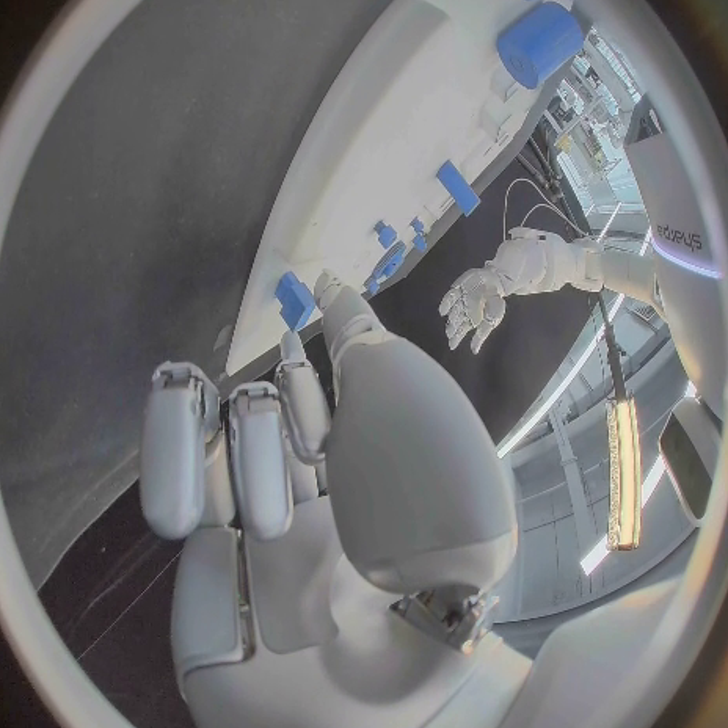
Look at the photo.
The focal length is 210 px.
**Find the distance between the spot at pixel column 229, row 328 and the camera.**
approximately 12.2 centimeters

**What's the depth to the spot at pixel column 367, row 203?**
approximately 10.9 centimeters

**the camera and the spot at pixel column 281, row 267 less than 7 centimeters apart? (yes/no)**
no

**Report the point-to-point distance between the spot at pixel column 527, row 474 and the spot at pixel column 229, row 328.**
approximately 333.4 centimeters

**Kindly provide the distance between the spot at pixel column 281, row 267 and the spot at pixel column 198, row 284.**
approximately 4.7 centimeters

